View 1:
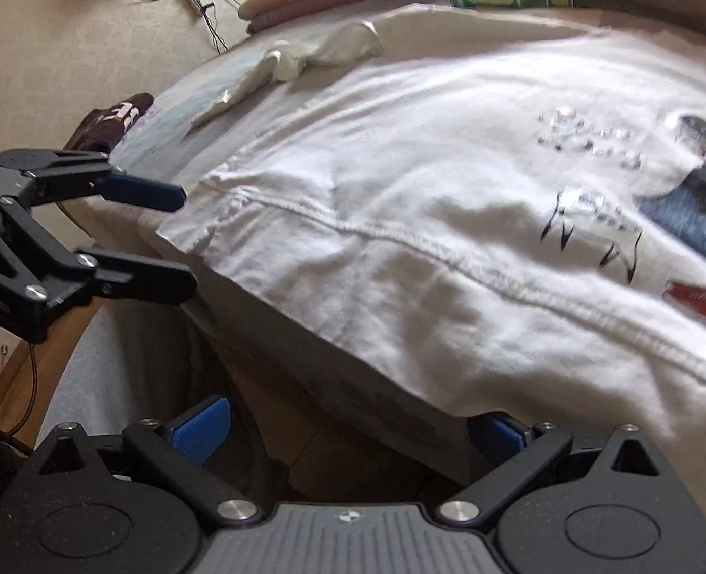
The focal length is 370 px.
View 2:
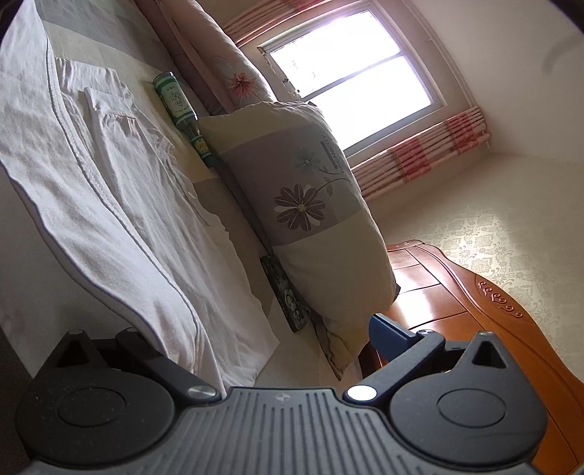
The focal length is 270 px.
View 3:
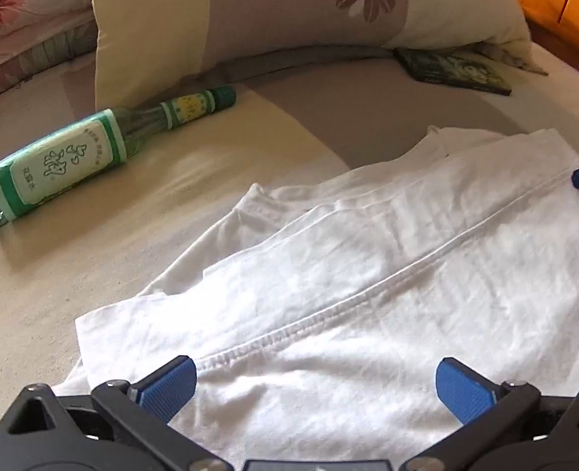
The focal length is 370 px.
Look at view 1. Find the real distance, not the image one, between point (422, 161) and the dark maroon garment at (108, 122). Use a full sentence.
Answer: Measured point to point, point (422, 161) and the dark maroon garment at (108, 122) are 841 mm apart.
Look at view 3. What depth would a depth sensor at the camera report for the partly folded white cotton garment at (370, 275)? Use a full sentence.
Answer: The partly folded white cotton garment at (370, 275) appears at a camera distance of 216 mm.
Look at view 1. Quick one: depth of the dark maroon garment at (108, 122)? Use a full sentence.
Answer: The distance between the lens and the dark maroon garment at (108, 122) is 697 mm.
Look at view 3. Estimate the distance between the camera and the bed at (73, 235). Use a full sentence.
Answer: The camera depth at the bed at (73, 235) is 233 mm.
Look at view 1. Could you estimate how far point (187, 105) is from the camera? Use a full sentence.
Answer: Point (187, 105) is at a depth of 640 mm.
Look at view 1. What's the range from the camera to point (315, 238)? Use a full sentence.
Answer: Point (315, 238) sits 218 mm from the camera.
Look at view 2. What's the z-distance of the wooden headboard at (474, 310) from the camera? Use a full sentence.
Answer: Along the camera's viewing axis, the wooden headboard at (474, 310) is 868 mm out.
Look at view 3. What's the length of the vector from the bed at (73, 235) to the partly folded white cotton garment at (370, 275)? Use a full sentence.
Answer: Taking depth into account, the bed at (73, 235) and the partly folded white cotton garment at (370, 275) are 206 mm apart.
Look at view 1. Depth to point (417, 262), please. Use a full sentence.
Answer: The camera depth at point (417, 262) is 176 mm.
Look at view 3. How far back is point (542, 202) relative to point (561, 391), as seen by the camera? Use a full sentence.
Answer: The depth offset of point (542, 202) relative to point (561, 391) is 96 mm.
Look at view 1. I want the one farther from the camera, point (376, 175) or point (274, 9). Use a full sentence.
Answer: Comparing point (376, 175) with point (274, 9), the object at greater depth is point (274, 9).
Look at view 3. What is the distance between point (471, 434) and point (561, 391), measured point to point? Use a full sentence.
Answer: Going straight from point (471, 434) to point (561, 391) covers 172 mm.
